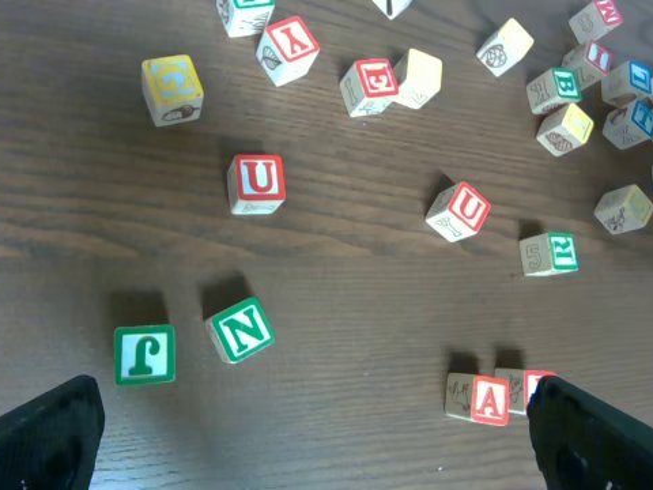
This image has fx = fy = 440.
(1) From the wrist camera's view, if the gripper slides right, is it moving away from or toward the red-edged block near column 491, row 388?
Options: toward | away from
Solution: toward
(2) Going straight to the green block near column 241, row 328 from the red-edged block near column 491, row 388, does the wrist move toward the image's right or left side?
Options: right | left
Solution: left
(3) Moving your eyes upward from the bottom of the picture, which do you hit first: the cube near column 289, row 48 or the green block near column 241, row 328?
Options: the green block | the cube
Solution: the green block
